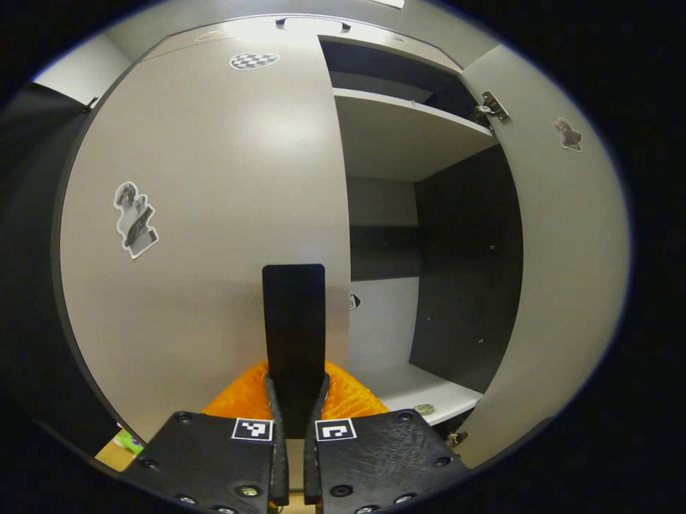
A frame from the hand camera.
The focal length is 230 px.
Operator: Please tell me the depth of point <157, 333> as seen from the camera. Use a full sentence.
Robot: Point <157, 333> has a depth from the camera of 117 millimeters.
Operator: Next: point <182, 316> or point <424, 240>, which is closer to the camera? Use a full sentence.
Robot: Of point <182, 316> and point <424, 240>, the camera is closer to point <182, 316>.
Operator: how much deeper in the frame is point <349, 333> than point <263, 383>
Use a full sentence.
Robot: In this image, point <349, 333> is behind point <263, 383> by roughly 339 millimeters.
Operator: Compute the depth of point <109, 298> in camera coordinates. Use a full sentence.
Robot: The estimated depth of point <109, 298> from the camera is 103 millimeters.
Operator: Estimate the distance that separates point <157, 333> and point <424, 240>. Use a full sentence.
Robot: Point <157, 333> and point <424, 240> are 471 millimeters apart.
